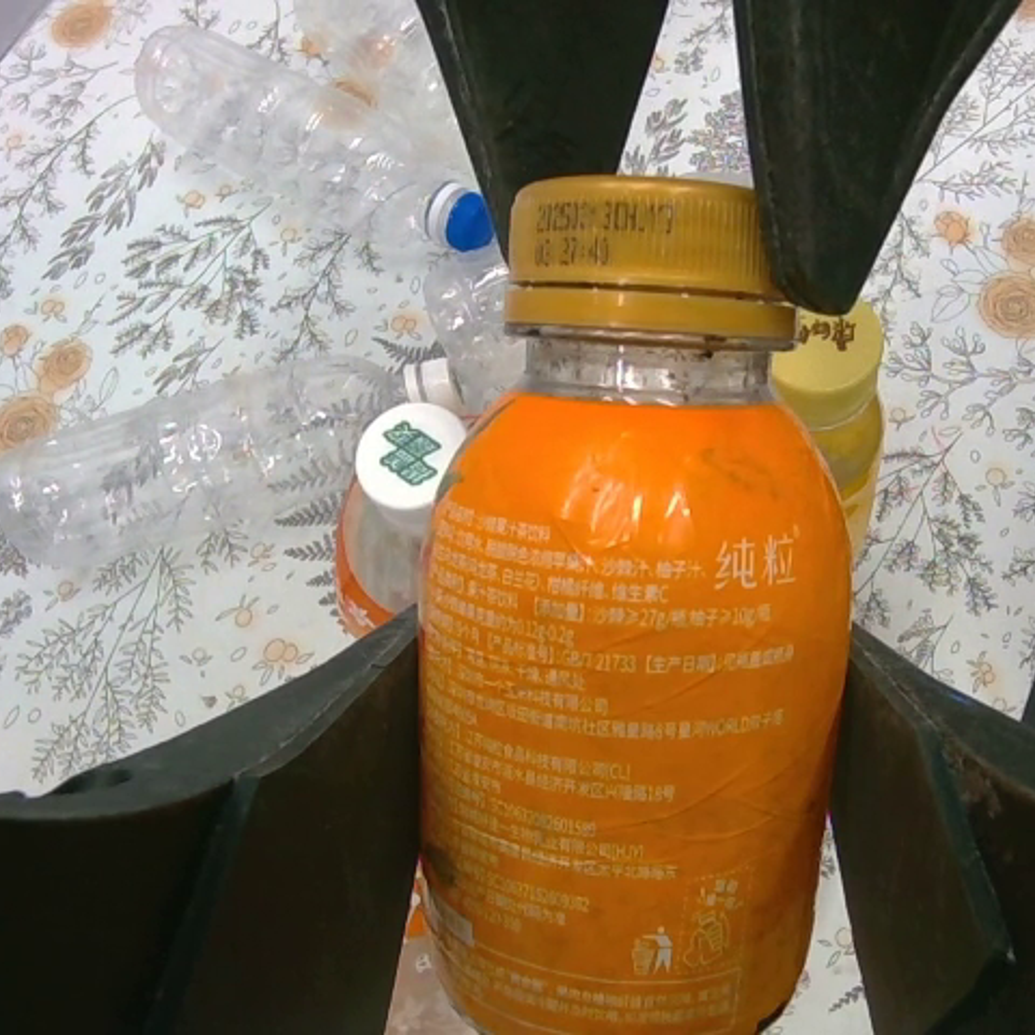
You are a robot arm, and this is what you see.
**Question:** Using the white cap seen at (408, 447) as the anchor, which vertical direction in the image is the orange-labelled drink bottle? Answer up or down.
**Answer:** Down

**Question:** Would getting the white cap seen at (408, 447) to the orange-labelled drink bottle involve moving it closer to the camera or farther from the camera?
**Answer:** Closer

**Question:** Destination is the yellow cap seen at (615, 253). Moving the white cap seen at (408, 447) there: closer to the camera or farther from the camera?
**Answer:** Closer

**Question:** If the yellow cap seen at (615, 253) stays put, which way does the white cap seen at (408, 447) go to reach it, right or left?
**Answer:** Right

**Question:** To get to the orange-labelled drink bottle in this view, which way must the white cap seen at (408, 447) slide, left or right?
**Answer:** Right

